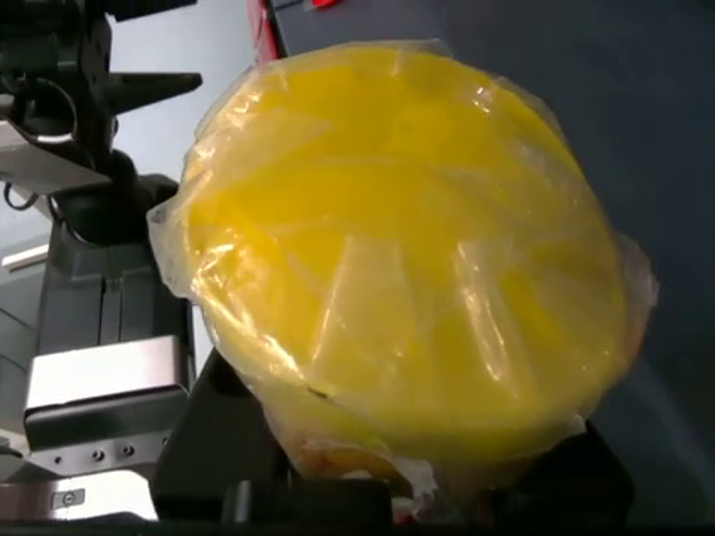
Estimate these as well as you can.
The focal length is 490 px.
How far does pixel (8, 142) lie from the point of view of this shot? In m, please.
0.354 m

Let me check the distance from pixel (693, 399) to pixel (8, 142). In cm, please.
45.6 cm

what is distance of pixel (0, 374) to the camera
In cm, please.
134.0 cm

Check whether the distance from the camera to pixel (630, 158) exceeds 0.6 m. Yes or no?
No

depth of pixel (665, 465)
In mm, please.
193 mm

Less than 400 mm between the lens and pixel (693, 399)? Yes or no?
Yes

